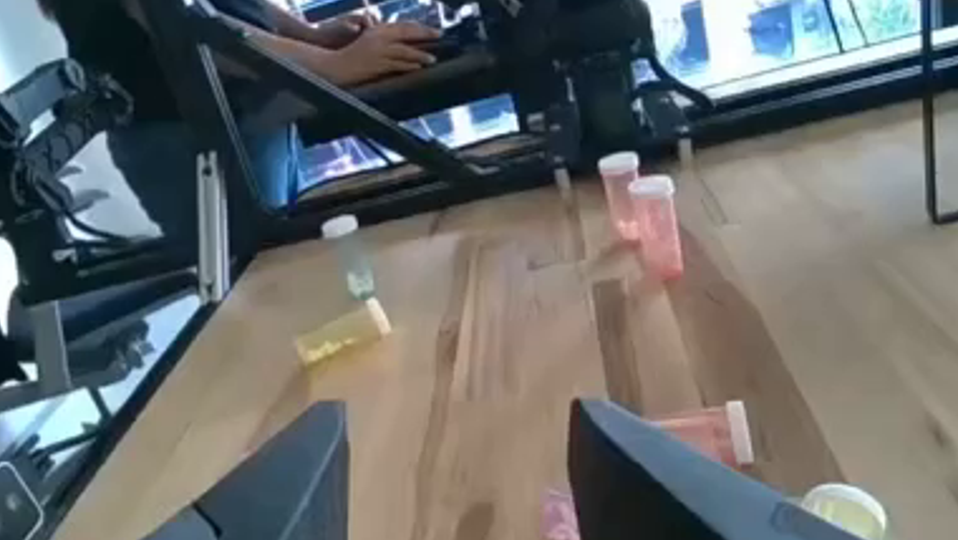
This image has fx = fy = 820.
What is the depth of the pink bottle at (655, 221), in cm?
53.3
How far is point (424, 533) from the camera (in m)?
0.366
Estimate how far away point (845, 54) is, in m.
0.749
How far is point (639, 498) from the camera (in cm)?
8.3
